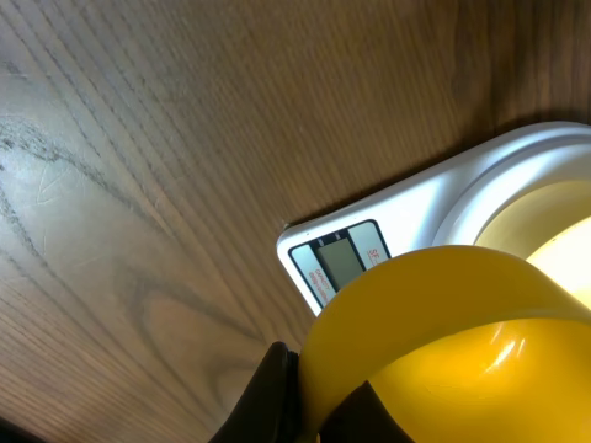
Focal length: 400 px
Prompt: Identify the one closer to the camera: the point at [106, 357] or the point at [22, 67].
1) the point at [106, 357] 2) the point at [22, 67]
Response: 2) the point at [22, 67]

Prompt: distance camera the point at [520, 277]
1) 13.9in 2) 3.1in 3) 6.5in
Response: 2) 3.1in

Prompt: Q: distance between the point at [398, 37] and the point at [22, 67]?
1) 14.0in 2) 6.9in 3) 28.4in 4) 57.7in
Response: 2) 6.9in

Prompt: Determine whether the point at [137, 89] is located at a distance greater than 3in from the camera.
1) Yes 2) No
Response: 1) Yes

Prompt: Range to the point at [398, 37]?
1) 7.7in 2) 16.4in
Response: 1) 7.7in

Prompt: So how far away from us is the point at [253, 151] in this picture?
1) 14.9in 2) 8.5in
Response: 2) 8.5in

Prompt: The point at [154, 159] — depth?
1) 8.3in 2) 4.3in
Response: 1) 8.3in

